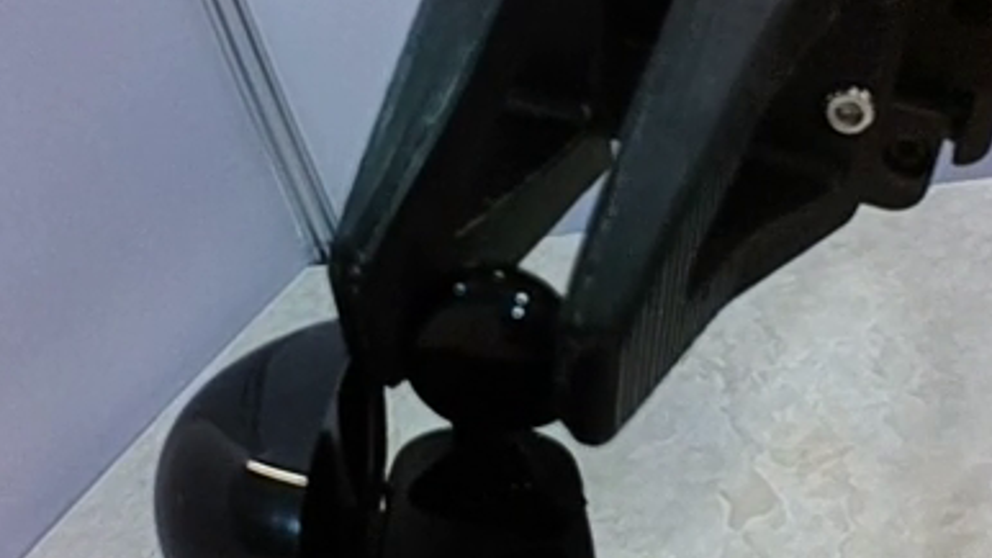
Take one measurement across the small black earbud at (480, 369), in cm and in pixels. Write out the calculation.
True size ≈ 1.3 cm
Edge pixels: (477, 425), (488, 271)
Size in pixels = sqrt((488 - 477)^2 + (425 - 271)^2) = 154 px
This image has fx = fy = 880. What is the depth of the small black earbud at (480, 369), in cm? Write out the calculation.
Distance from the camera = focal length * true size / size in pixels = 880 * 1.3 / 154 = 7.4 cm
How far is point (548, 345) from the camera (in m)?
0.071
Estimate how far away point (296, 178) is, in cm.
94.9
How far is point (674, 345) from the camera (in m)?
0.080
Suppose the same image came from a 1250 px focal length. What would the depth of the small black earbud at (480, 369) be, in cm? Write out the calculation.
Distance from the camera = focal length * true size / size in pixels = 1250 * 1.3 / 154 = 10.6 cm
